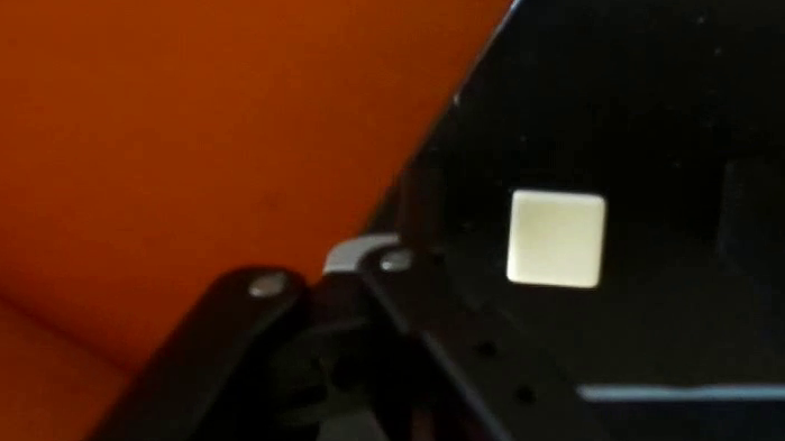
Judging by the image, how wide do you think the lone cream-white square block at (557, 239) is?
2 centimetres
